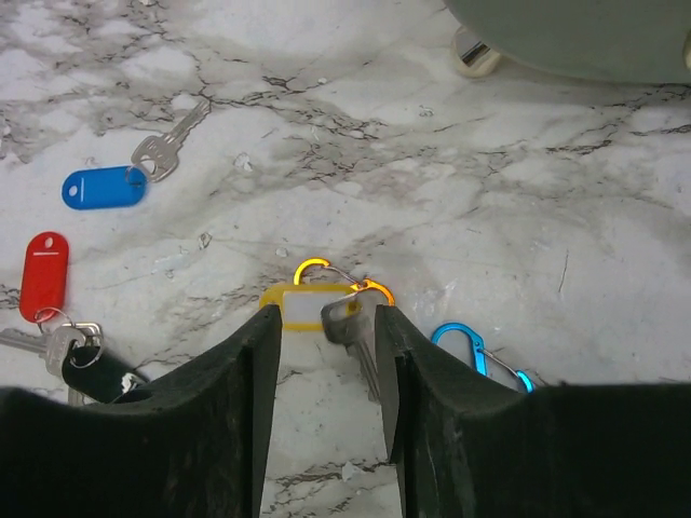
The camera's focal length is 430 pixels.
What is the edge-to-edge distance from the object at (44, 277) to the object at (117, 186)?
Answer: 0.015 meters
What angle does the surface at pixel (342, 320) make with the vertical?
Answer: 80 degrees
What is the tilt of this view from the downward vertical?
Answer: 10 degrees
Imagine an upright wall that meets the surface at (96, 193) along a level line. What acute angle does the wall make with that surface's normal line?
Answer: 5 degrees
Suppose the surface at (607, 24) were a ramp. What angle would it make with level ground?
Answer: 88 degrees
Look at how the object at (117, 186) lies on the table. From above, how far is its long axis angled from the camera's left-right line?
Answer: 2 degrees
